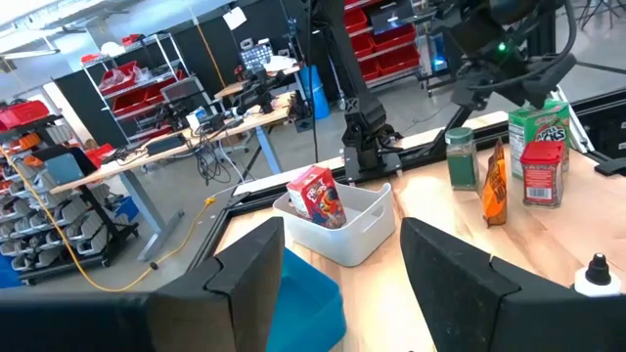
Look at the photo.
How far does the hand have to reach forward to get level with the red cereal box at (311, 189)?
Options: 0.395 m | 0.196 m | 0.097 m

0.395 m

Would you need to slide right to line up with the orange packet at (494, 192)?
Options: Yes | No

Yes

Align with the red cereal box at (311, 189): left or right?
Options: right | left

left

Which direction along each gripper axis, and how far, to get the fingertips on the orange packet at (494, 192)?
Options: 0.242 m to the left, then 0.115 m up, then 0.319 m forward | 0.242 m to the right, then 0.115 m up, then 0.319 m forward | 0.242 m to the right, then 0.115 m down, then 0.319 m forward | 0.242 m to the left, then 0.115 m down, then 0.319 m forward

0.242 m to the right, then 0.115 m down, then 0.319 m forward

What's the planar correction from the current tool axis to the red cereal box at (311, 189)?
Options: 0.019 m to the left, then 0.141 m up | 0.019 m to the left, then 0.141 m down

0.019 m to the left, then 0.141 m down

